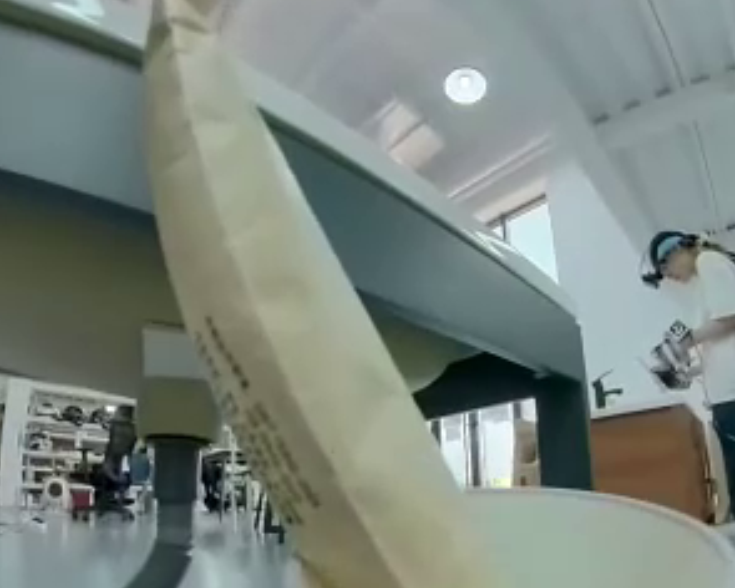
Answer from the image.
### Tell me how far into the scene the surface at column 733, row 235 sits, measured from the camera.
~2.7 metres

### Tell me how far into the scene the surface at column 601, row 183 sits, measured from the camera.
~2.4 metres

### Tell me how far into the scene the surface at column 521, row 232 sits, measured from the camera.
~5.6 metres

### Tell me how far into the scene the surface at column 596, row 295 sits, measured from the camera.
~3.7 metres

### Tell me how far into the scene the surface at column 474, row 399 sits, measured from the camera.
~0.5 metres

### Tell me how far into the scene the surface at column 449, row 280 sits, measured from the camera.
~0.3 metres

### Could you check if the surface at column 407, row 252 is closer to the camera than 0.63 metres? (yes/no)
yes

